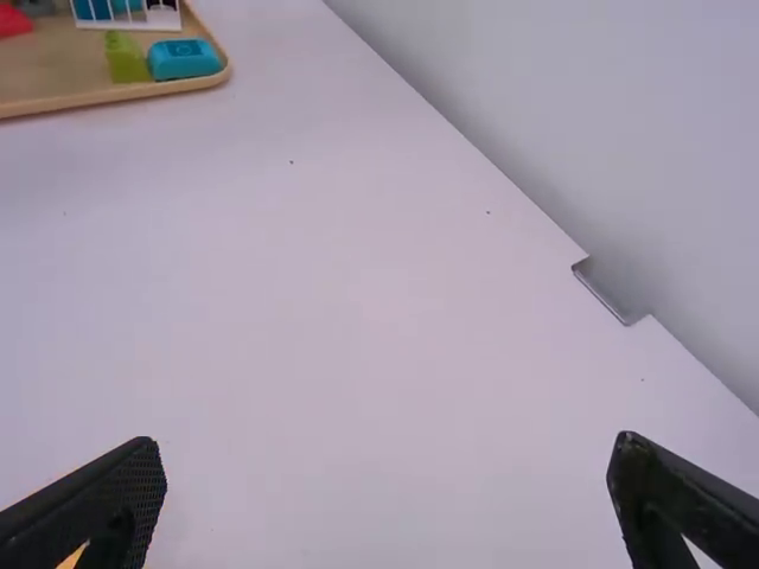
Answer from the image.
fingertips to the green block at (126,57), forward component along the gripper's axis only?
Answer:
38 centimetres in the pointing direction.
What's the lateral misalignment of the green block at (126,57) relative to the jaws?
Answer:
23 centimetres left to line up with the green block at (126,57).
